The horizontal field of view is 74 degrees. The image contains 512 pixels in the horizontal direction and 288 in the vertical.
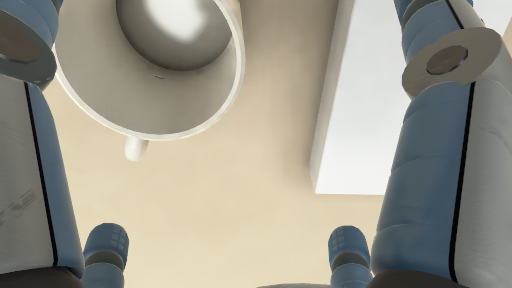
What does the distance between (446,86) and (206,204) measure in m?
0.286

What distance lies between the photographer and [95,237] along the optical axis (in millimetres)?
173

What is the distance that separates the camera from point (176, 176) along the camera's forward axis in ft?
1.023

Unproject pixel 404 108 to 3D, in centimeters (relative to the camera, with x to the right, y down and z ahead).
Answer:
(10.5, -2.5, 24.1)

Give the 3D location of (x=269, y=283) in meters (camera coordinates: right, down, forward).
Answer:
(0.016, 0.167, 0.408)

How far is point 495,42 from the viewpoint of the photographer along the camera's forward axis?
0.069m

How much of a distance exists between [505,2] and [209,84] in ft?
0.606

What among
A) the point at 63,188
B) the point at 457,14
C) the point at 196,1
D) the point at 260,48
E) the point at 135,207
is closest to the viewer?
the point at 63,188

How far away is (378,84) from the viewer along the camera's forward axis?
0.230 m

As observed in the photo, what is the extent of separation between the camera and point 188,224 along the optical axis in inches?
13.66

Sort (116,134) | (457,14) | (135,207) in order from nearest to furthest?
(457,14), (116,134), (135,207)

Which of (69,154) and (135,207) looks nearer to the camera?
(69,154)

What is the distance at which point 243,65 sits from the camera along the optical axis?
0.161m

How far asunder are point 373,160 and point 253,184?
112 mm

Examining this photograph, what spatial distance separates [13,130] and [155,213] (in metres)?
0.294

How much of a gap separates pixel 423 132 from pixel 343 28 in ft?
0.563

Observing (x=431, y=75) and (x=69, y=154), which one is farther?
(x=69, y=154)

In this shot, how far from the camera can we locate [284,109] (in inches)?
10.93

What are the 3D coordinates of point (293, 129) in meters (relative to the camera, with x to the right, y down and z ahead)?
(0.032, -0.012, 0.289)

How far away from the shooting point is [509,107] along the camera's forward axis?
6.4cm

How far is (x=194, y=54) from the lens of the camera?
0.798 feet

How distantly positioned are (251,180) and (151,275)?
0.179 meters
